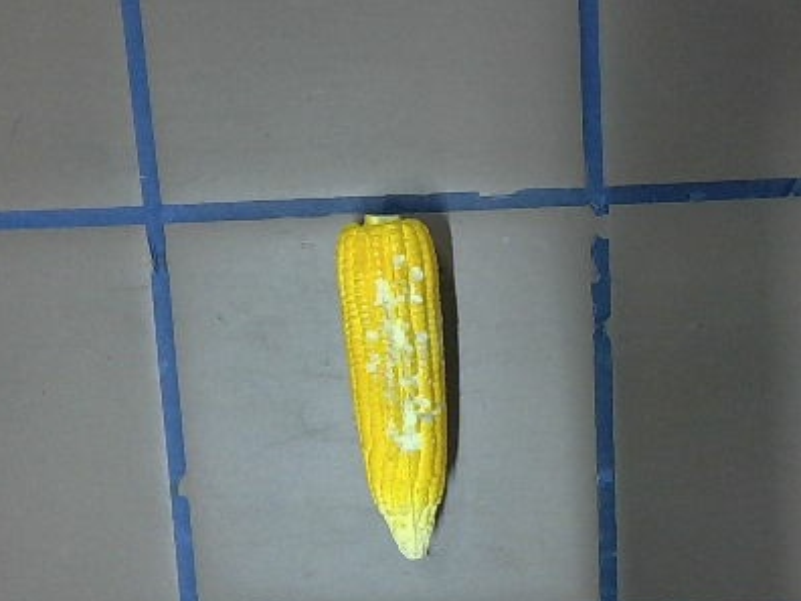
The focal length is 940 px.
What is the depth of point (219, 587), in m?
0.533
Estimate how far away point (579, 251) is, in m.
0.499
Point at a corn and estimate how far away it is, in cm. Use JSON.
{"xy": [389, 290], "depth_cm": 45.6}
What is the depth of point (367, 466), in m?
0.484
